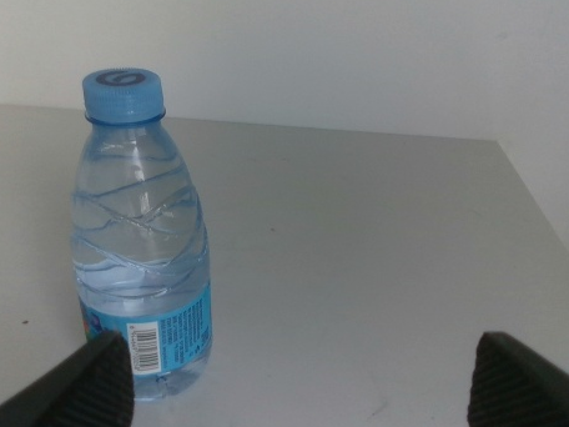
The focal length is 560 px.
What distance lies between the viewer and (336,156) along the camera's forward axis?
595 mm

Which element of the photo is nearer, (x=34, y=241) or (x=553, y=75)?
(x=34, y=241)

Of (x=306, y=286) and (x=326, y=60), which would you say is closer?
(x=306, y=286)

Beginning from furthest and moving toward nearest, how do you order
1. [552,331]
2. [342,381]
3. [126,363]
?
1. [552,331]
2. [342,381]
3. [126,363]

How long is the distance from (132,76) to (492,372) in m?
0.18

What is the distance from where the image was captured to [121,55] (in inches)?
23.87

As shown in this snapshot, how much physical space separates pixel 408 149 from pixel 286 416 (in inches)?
15.82

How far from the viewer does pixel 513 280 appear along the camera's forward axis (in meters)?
0.42

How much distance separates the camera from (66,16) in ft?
1.92

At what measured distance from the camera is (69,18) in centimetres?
58.7

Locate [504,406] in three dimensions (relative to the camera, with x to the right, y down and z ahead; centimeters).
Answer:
(4.0, 3.5, 10.4)

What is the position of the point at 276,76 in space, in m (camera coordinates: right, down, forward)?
(-0.009, -0.149, 0.615)

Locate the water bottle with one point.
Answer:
(141,231)

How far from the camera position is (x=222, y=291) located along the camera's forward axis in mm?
380

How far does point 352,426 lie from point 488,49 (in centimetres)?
44.9

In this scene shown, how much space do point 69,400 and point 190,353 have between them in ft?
0.65

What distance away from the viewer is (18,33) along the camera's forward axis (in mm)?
597

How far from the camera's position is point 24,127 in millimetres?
602
